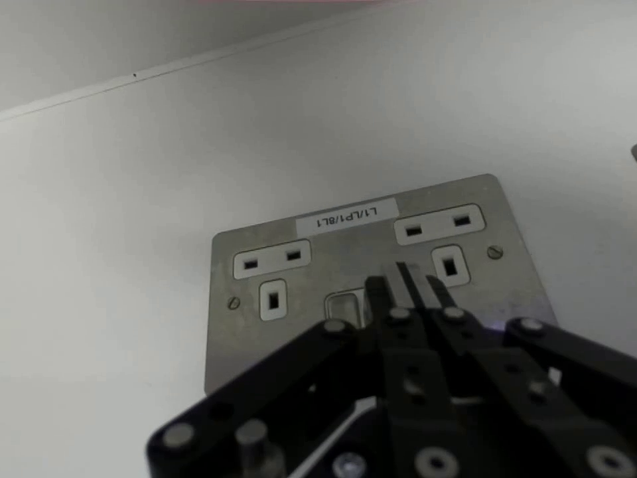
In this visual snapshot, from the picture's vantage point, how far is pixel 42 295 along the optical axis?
24.7 centimetres

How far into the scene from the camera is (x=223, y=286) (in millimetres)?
221

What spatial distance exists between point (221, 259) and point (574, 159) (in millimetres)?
176

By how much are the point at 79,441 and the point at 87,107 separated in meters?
0.242

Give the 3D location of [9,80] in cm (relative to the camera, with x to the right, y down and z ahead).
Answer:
(-22.8, -11.7, 33.2)

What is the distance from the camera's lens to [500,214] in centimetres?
20.6

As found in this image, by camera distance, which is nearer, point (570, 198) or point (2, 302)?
point (570, 198)

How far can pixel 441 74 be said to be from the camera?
0.265 metres

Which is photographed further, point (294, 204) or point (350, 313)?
point (294, 204)

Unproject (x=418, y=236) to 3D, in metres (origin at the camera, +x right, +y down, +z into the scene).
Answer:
(0.046, -0.001, 0.210)

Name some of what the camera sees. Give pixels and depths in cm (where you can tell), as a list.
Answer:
- double socket plate (318, 265): 21.4 cm
- rocker switch (343, 309)

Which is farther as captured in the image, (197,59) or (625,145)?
(197,59)

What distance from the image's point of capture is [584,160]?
0.212 m

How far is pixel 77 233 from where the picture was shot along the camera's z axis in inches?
10.52

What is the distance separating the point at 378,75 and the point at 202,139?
4.59 inches

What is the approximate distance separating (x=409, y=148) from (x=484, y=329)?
0.140 metres

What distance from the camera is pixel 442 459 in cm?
7.1

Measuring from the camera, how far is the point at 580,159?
0.699 feet
